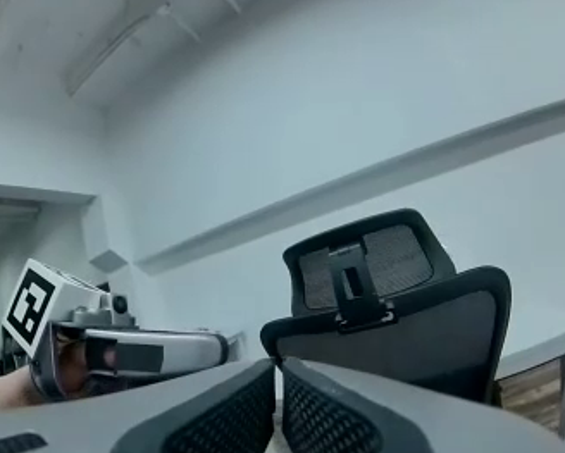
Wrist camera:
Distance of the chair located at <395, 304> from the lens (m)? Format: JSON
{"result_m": 0.40}
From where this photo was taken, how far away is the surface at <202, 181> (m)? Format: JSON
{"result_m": 1.65}
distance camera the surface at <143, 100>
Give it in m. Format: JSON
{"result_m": 1.84}
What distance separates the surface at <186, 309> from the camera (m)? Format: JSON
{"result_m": 1.84}
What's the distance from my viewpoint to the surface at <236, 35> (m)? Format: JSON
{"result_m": 1.56}
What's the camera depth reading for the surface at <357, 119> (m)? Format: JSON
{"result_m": 1.32}
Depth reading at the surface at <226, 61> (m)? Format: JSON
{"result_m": 1.58}
